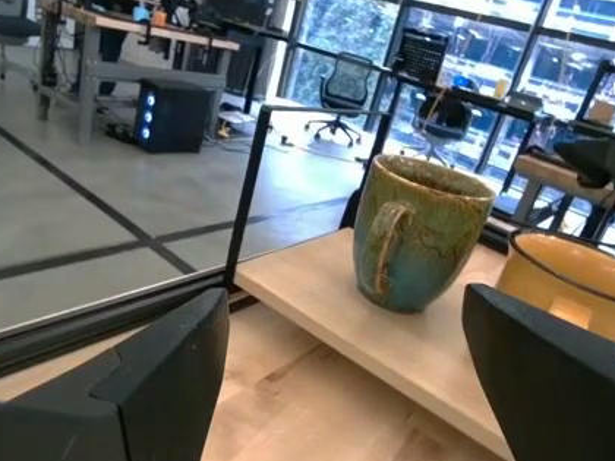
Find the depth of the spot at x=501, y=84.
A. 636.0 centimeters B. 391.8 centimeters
B
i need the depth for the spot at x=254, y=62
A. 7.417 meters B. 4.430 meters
B
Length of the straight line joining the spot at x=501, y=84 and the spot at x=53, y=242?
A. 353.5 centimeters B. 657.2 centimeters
A
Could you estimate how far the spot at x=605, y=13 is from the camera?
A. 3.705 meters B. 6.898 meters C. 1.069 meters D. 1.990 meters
A
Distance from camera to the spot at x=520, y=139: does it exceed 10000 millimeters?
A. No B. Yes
A
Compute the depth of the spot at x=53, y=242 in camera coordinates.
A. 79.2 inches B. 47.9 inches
A
